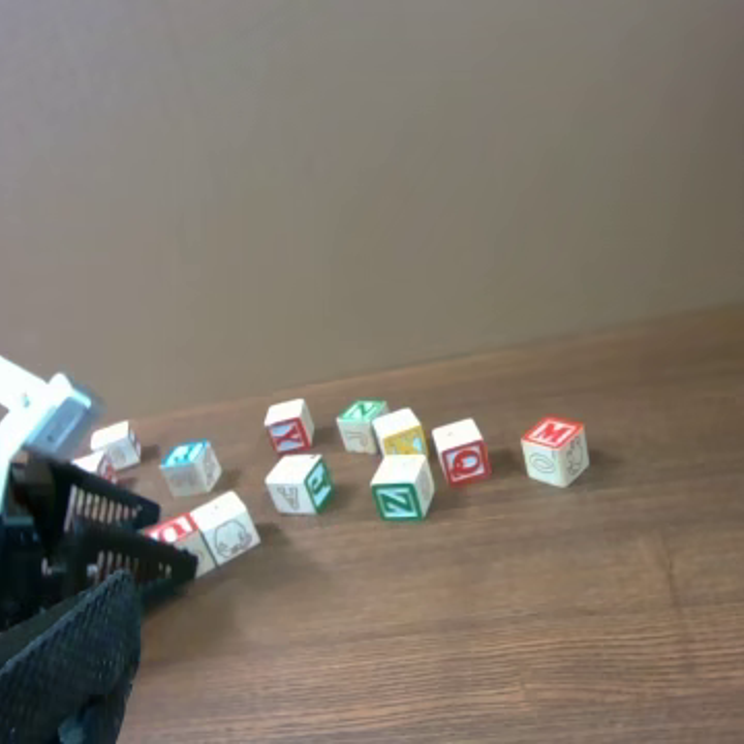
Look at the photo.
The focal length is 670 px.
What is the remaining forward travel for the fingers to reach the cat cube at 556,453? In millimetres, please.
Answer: 288 mm
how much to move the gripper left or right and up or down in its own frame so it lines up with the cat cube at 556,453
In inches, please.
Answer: 2.2 in to the right, then 5.9 in down
